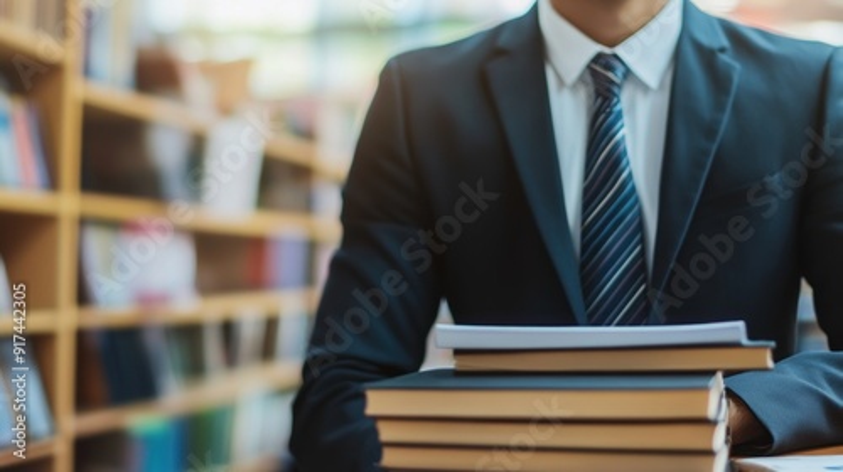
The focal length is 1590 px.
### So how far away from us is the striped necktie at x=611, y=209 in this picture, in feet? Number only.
5.0

